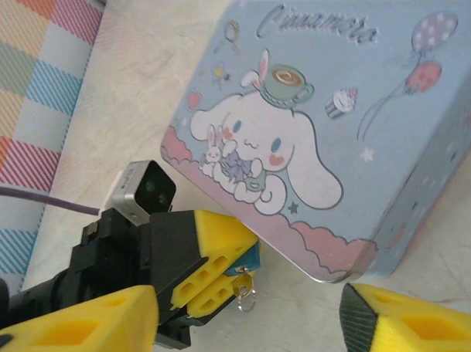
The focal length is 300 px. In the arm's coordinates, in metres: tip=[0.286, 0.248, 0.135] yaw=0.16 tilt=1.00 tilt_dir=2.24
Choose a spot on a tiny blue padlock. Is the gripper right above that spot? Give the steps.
Tiny blue padlock: pixel (250, 262)
Where the gripper would land: (316, 300)
Offset right in the picture: about -0.055 m
Offset up in the picture: about 0.023 m
Picture right, in the arm's axes = (cos(yaw), sin(yaw)) = (cos(0.16), sin(0.16)) = (0.987, 0.159)
Picture up, in the arm's axes = (-sin(yaw), cos(yaw)) = (-0.159, 0.987)
Move = offset right * picture right + offset up * picture up = -0.055 * (0.987, 0.159) + 0.023 * (-0.159, 0.987) = (-0.058, 0.014) m
New position = tip + move = (0.286, 0.248) + (-0.058, 0.014) = (0.228, 0.262) m
Length of the move = sqrt((-0.058)^2 + 0.014^2) = 0.060 m
Lined up (within 0.02 m)? 0.060 >= 0.02, so no
